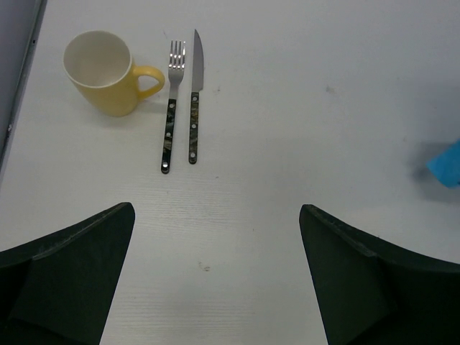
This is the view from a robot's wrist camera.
1. In the picture, if the knife at pixel <198, 61> slid a little to the right, would the sideways gap between the knife at pixel <198, 61> and the yellow mug at pixel <99, 66> widen?
Yes.
2. If the photo were mistakenly rotated 180 degrees and then flipped top-to-bottom, which side of centre would the yellow mug at pixel <99, 66> be on, right or left?
Right.
